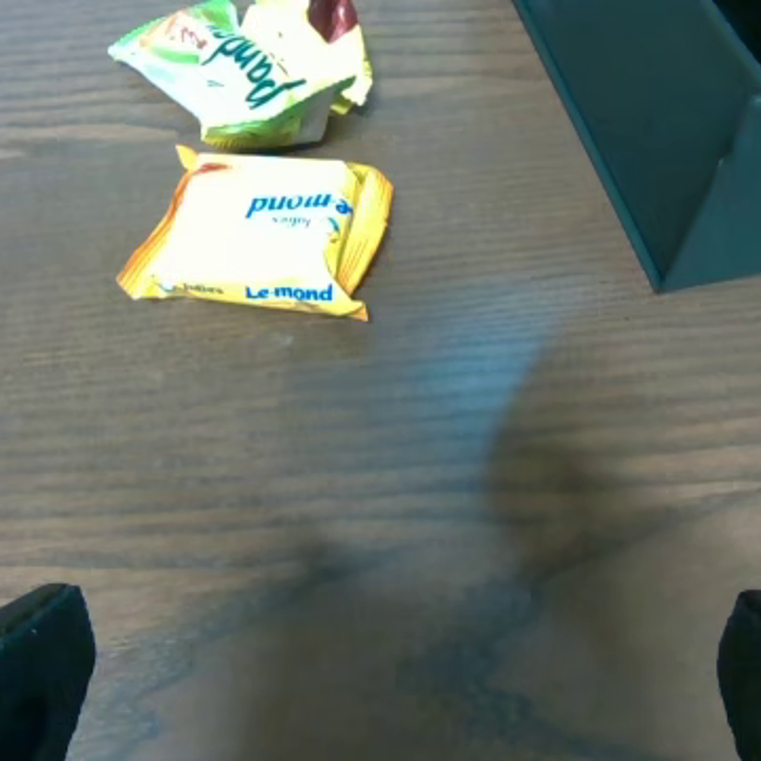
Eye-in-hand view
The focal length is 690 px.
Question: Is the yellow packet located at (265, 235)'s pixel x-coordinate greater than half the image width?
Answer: no

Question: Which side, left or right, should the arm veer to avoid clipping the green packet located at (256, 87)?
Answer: right

